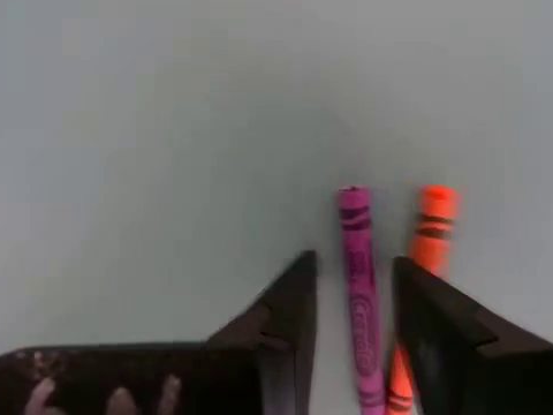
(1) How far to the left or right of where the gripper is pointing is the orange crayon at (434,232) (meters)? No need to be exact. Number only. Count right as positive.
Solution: +0.02
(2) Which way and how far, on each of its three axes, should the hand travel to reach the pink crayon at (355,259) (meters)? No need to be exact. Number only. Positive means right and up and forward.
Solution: (+0.00, +0.01, -0.01)
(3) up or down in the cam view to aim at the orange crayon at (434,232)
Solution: up
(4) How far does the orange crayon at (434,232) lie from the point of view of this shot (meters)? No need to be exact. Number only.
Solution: 0.10
